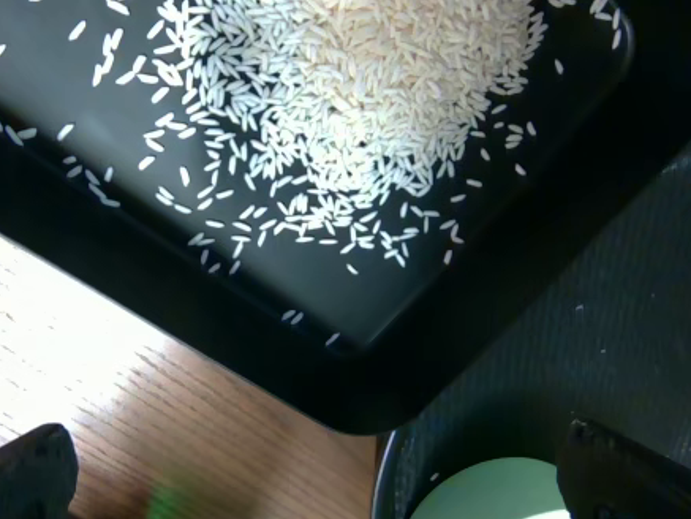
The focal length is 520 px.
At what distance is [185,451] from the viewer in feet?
0.740

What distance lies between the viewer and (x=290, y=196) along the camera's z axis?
187mm

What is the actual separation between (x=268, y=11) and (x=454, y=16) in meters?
0.062

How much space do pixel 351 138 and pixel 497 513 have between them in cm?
17.0

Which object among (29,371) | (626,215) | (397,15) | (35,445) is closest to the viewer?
(35,445)

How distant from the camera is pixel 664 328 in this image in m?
0.249

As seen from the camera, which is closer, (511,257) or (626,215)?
(511,257)

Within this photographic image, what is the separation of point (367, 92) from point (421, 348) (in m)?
0.100

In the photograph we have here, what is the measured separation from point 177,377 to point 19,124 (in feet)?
0.365

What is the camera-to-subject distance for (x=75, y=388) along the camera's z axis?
202 millimetres

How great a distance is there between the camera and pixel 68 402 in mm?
204

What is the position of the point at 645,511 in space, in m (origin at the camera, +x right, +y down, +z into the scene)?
(0.043, 0.036, 0.074)

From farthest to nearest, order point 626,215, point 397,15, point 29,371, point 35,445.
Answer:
point 626,215
point 29,371
point 397,15
point 35,445

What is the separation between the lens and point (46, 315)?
0.617 ft

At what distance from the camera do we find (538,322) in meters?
0.232

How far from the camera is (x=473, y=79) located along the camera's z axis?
0.605 feet

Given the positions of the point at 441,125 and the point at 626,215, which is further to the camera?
the point at 626,215

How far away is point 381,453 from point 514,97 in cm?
16.0

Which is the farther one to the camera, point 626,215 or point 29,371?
point 626,215

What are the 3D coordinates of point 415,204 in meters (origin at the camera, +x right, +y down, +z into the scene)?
(0.026, -0.021, 0.199)

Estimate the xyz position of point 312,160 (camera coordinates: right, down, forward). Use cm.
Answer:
(-1.2, -3.5, 18.4)

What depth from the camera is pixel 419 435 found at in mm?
244

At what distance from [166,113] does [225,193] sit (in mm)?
33
